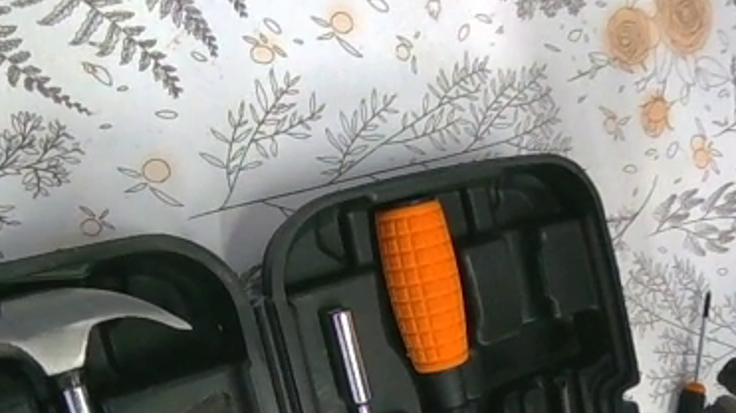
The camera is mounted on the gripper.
<question>If a person has spotted the black-and-orange screwdriver at <687, 406>, is looking rightward in the picture the right advice for finding the orange-handled screwdriver at <413, 237>?</question>
<answer>No</answer>
<question>Would moving the black-and-orange screwdriver at <687, 406> rightward in the camera view bring it horizontally closer to the orange-handled screwdriver at <413, 237>?</question>
<answer>No</answer>
<question>If this photo were turned upside down, which would then appear higher in it: the black-and-orange screwdriver at <687, 406> or the orange-handled screwdriver at <413, 237>?</question>
<answer>The black-and-orange screwdriver</answer>
